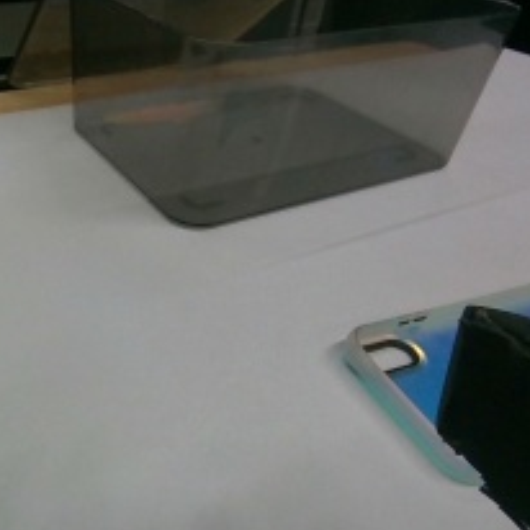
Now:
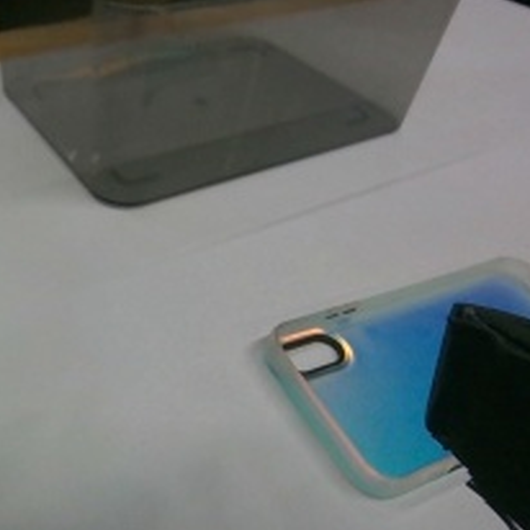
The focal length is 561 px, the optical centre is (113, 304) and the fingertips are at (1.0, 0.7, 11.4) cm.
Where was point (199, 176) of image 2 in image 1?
[266, 201]
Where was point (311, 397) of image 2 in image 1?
[396, 391]
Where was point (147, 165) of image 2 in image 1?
[216, 192]
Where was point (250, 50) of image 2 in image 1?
[300, 97]
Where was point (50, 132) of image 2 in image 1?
[122, 163]
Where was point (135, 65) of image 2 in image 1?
[201, 107]
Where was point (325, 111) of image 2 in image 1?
[376, 150]
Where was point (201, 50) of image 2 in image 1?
[254, 96]
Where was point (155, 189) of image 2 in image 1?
[225, 212]
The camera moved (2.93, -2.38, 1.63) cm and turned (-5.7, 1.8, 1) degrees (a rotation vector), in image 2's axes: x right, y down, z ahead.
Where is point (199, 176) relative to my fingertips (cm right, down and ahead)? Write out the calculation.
In image 1: (266, 201)
Lens distortion: small
Without the rotation = (266, 201) rotated by (5.7, -1.8, -1) degrees = (248, 141)
Disparity in x = 248 − 199 = 49 px
Pixels from centre = 248 − 113 = 135 px
Depth = (focal length × move right − pixels from centre × move ahead) ÷ disparity = (561 × 2.93 − 135 × 1.63) ÷ 49 = (1643.73 − 220.05) ÷ 49 = 1423.68 ÷ 49 = 29.1 cm
Right of the camera = (x − centre x) × depth ÷ focal length = (199 − 113) × 29.1 ÷ 561 = 4.5 cm
Down from the camera = (y − centre y) × depth ÷ focal length = (176 − 304) × 29.1 ÷ 561 = -6.6 cm
From the fingertips = (right, down, depth) − fingertips = (4.5, -6.6, 29.1) − (1.0, 0.7, 11.4) = (3.5, -7.3, 17.7) cm
If I closed now, would that point be between the fingertips? no
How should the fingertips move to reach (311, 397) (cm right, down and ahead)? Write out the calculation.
In image 1: (396, 391)
Lens distortion: small
Without the rotation = (396, 391) rotated by (5.7, -1.8, -1) degrees = (373, 329)
Disparity in y = 329 − 397 = -68 px
Pixels from centre = 329 − 304 = 25 px
Depth = (focal length × move down − pixels from centre × move ahead) ÷ disparity = (561 × (-2.38) − 25 × 1.63) ÷ (-68) = (-1335.18 − 40.75) ÷ (-68) = -1375.93 ÷ (-68) = 20.2 cm
Right of the camera = (x − centre x) × depth ÷ focal length = (311 − 113) × 20.2 ÷ 561 = 7.1 cm
Down from the camera = (y − centre y) × depth ÷ focal length = (397 − 304) × 20.2 ÷ 561 = 3.3 cm
From the fingertips = (right, down, depth) − fingertips = (7.1, 3.3, 20.2) − (1.0, 0.7, 11.4) = (6.1, 2.6, 8.8) cm
If I closed now, would that point be between the fingertips? no
